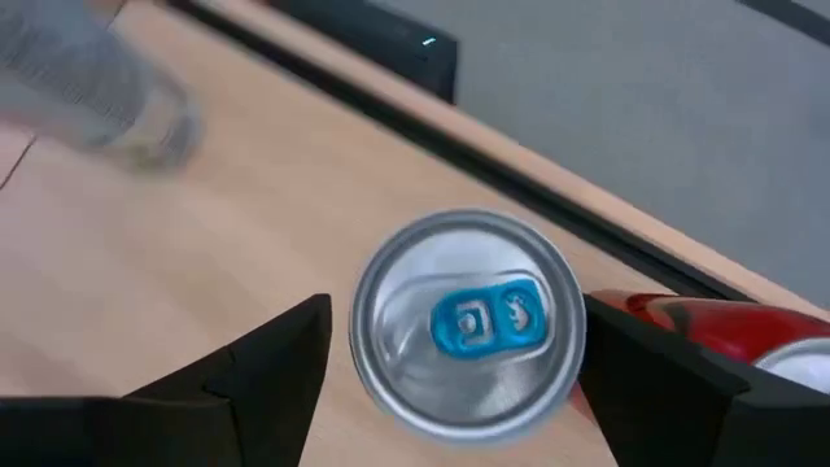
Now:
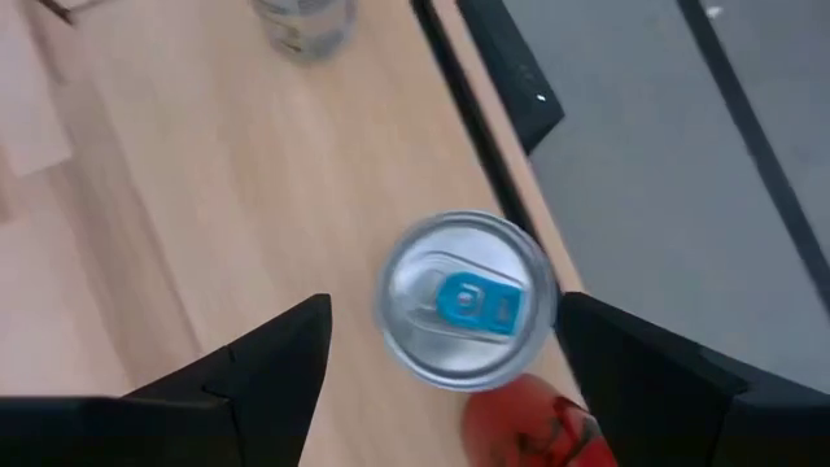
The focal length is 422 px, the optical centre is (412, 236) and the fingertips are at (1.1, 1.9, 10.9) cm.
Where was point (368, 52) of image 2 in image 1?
[226, 116]
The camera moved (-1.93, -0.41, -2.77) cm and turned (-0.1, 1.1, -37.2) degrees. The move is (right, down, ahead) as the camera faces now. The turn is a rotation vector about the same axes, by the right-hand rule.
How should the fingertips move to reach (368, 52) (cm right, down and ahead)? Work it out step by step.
Same point in image 1: (226, 116)
Lens distortion: small
Without the rotation = (226, 116) rotated by (0.1, -1.1, 37.2) degrees = (329, 23)
Parallax in x = 329 - 368 = -39 px
Pixels from centre = 329 - 412 = -83 px
Depth = (focal length * move right - pixels from centre * move ahead) / parallax = (422 * (-1.93) - (-83) * (-2.77)) / (-39) = (-814.46 - 229.91) / (-39) = -1044.37 / (-39) = 26.8 cm
Right of the camera = (x - centre x) * depth / focal length = (368 - 412) * 26.8 / 422 = -2.8 cm
Down from the camera = (y - centre y) * depth / focal length = (52 - 236) * 26.8 / 422 = -11.7 cm
From the fingertips = (right, down, depth) - fingertips = (-2.8, -11.7, 26.8) - (1.1, 1.9, 10.9) = (-3.9, -13.6, 15.9) cm
Is that point where the fingertips would close? no
